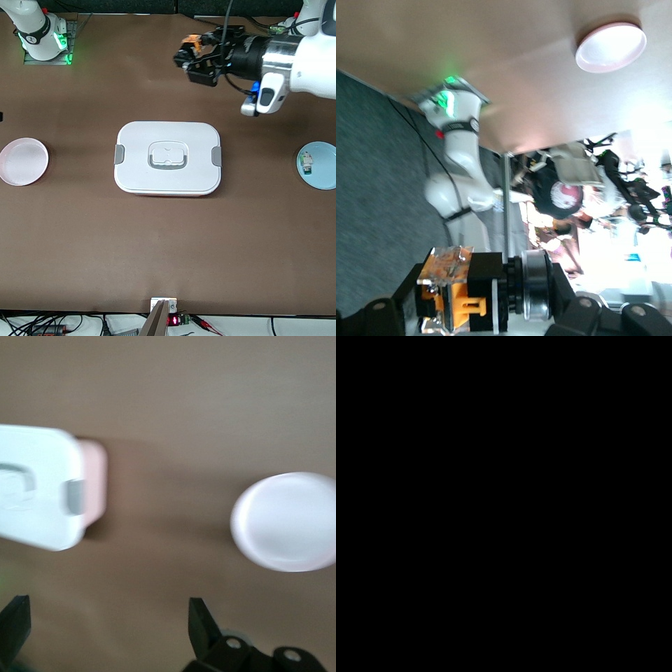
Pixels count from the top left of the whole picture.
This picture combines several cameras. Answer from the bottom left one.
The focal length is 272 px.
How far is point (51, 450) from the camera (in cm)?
49.4
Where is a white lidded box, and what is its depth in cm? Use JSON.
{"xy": [19, 486], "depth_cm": 55.2}
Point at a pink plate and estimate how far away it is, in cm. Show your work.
Pixel: (293, 521)
Edge pixels: (291, 472), (291, 572)
Apparent span = 572 − 472 = 100 px
Actual span ≈ 18.5 cm
Depth = focal length × actual span ÷ apparent span = 272 × 18.5 ÷ 100 = 50.3 cm
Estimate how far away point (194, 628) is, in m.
0.14
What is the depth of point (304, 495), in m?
0.47
